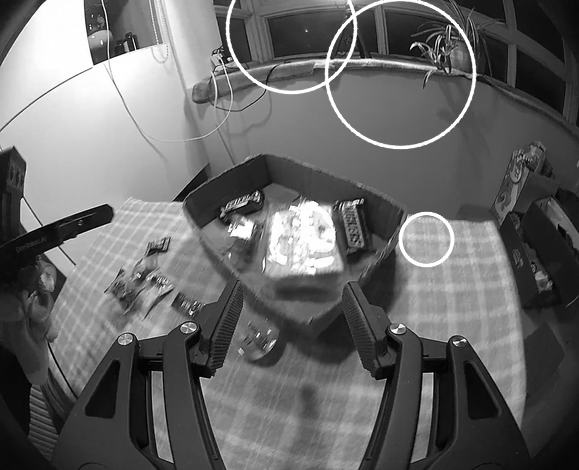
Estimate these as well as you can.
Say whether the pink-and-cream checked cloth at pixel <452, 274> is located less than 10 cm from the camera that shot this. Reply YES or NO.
NO
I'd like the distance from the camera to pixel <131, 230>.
37.2 cm or so.
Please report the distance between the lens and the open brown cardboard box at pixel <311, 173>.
Somewhere near 30.5 cm.
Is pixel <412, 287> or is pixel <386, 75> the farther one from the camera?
That's pixel <386, 75>.
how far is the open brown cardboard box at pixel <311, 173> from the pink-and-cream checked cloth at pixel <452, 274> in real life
Best guess: 23.1 cm.
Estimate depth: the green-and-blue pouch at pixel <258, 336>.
Roughly 19.0 cm.
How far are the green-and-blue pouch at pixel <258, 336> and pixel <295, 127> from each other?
~59.3 cm
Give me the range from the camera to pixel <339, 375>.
Its depth is about 16.7 cm.
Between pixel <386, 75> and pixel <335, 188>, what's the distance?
My estimate is 41.4 cm.
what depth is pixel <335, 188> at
That's 28.5 cm.
